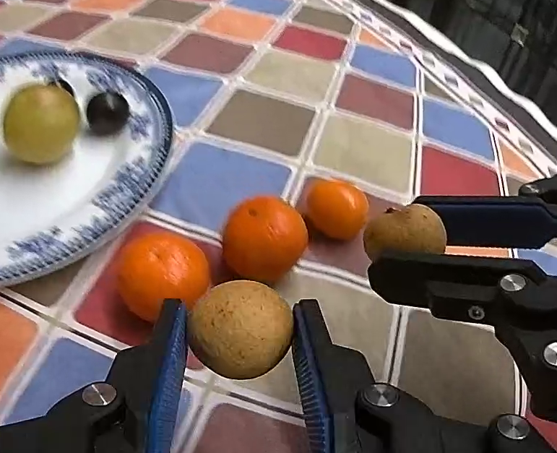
point (399,127) depth from viewpoint:
33 cm
depth to point (164,320):
11 cm
depth order point (331,50) vs point (496,441) - farther:
point (331,50)
camera distance difference point (490,83) vs point (326,194):
20 cm
